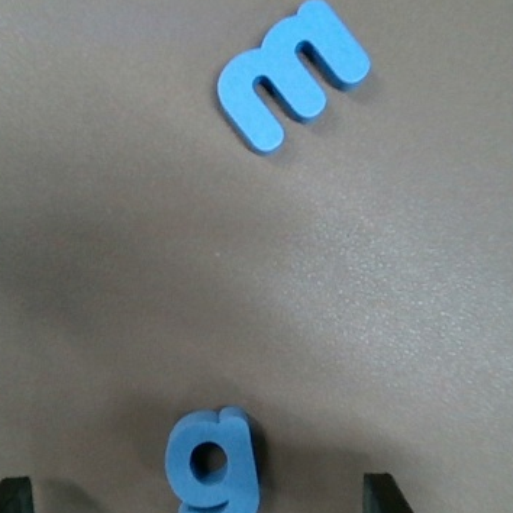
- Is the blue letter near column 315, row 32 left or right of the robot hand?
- Right
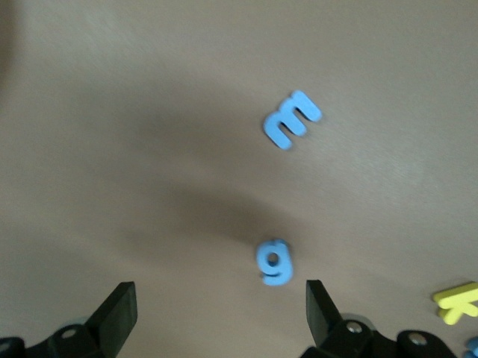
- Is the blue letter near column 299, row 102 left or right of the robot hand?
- Right
